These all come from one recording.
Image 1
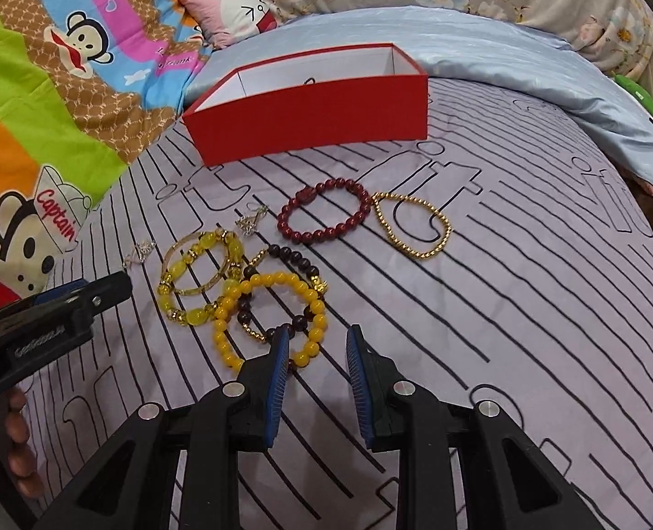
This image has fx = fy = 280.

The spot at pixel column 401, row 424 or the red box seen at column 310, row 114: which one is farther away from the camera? The red box seen at column 310, row 114.
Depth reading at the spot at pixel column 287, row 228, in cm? 18.9 cm.
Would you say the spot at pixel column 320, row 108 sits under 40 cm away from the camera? Yes.
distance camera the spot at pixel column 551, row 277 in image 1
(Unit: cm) 13.7 cm.
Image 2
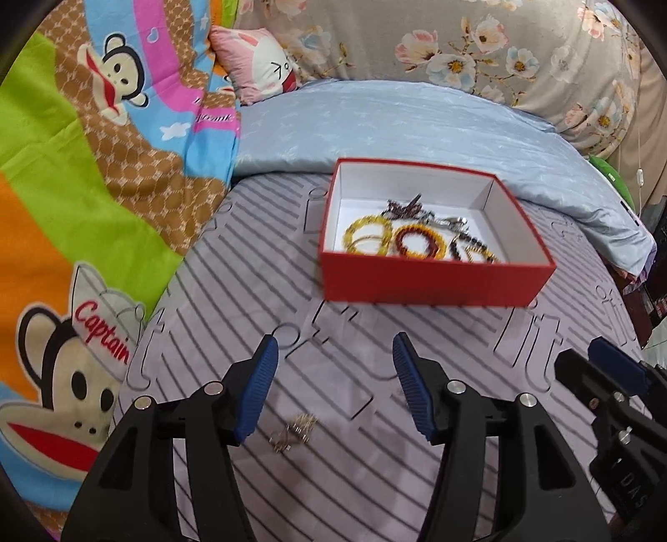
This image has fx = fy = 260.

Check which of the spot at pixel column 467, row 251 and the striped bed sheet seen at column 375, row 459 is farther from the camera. The spot at pixel column 467, row 251.
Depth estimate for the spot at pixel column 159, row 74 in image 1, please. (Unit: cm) 45.2 cm.
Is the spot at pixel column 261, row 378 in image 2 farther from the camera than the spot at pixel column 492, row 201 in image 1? No.
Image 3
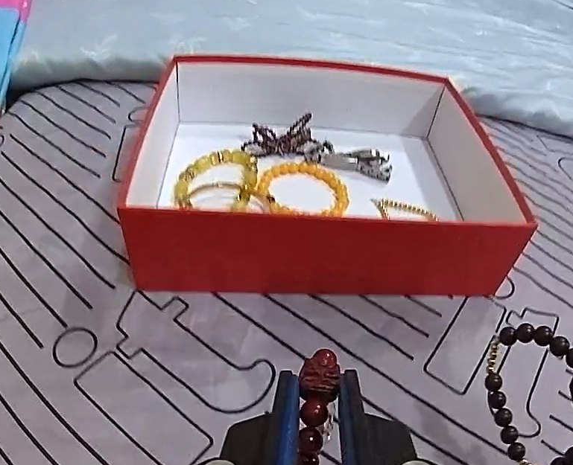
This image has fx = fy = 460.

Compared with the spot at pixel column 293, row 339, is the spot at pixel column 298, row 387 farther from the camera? No.
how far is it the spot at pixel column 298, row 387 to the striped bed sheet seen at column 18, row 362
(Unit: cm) 18.2 cm.
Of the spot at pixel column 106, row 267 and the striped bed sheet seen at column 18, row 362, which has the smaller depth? The striped bed sheet seen at column 18, row 362.
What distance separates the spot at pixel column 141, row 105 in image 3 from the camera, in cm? 39.7 cm.
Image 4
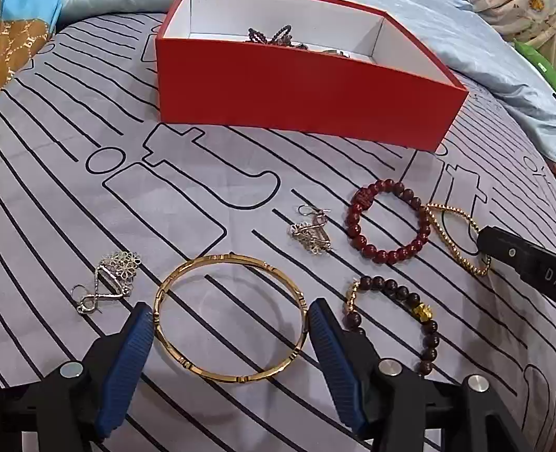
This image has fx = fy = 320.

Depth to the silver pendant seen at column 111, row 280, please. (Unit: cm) 13.9 cm.
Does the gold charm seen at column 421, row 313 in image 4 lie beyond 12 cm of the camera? Yes.
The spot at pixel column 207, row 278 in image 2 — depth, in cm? 26.2 cm.
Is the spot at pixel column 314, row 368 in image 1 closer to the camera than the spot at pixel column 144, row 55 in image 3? Yes.
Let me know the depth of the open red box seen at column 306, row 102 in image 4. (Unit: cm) 20.7 cm.
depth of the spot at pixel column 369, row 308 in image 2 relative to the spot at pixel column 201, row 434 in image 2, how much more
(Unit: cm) 18.4 cm.
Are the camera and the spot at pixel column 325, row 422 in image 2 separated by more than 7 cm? Yes.
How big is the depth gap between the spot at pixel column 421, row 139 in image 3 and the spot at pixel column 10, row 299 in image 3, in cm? 16.0 cm.
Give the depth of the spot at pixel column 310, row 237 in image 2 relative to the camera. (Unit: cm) 30.4 cm.
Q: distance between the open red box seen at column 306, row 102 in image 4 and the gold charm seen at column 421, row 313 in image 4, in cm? 15.1 cm.
